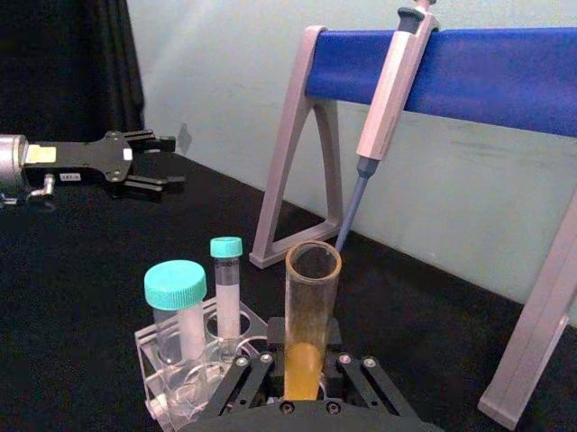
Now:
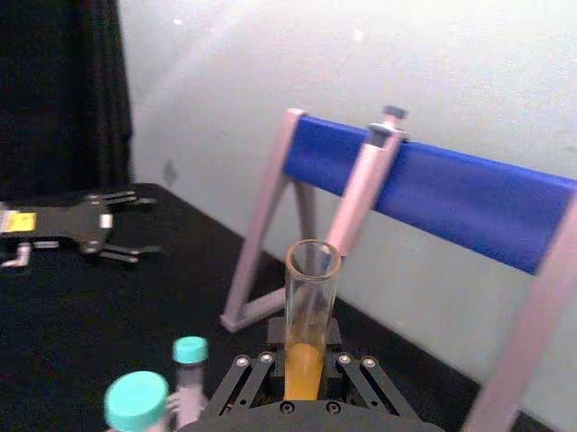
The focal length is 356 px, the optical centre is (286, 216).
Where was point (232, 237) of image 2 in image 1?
[251, 190]
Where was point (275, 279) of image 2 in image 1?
[300, 222]
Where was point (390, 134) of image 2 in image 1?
[422, 17]
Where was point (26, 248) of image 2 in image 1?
[51, 179]
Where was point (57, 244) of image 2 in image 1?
[79, 177]
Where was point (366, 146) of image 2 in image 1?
[396, 34]
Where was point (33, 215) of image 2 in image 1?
[54, 149]
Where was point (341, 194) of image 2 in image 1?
[369, 101]
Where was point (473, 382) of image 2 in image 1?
[516, 303]
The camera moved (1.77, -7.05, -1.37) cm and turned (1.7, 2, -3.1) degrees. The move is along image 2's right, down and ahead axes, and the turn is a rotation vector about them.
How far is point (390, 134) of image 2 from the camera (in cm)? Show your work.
Match in image 1: (422, 17)
Lens distortion: small
With the camera's turn undone = (422, 17) rotated by (-1.7, -2, 3.1) degrees = (416, 40)
Shift in y = 40 − 134 = -94 px
Pixels from centre = 40 − 216 = -176 px
Depth = (focal length × move down − pixels from centre × move ahead) ÷ shift = (356 × (-7.05) − (-176) × (-1.37)) ÷ (-94) = (-2509.8 − 241.12) ÷ (-94) = -2750.92 ÷ (-94) = 29.3 cm
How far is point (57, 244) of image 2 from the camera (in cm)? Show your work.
Match in image 1: (79, 177)
Lens distortion: small
With the camera's turn undone = (79, 177) rotated by (-1.7, -2, 3.1) degrees = (65, 175)
Shift in y = 175 − 244 = -69 px
Pixels from centre = 175 − 216 = -41 px
Depth = (focal length × move down − pixels from centre × move ahead) ÷ shift = (356 × (-7.05) − (-41) × (-1.37)) ÷ (-69) = (-2509.8 − 56.17) ÷ (-69) = -2565.97 ÷ (-69) = 37.2 cm
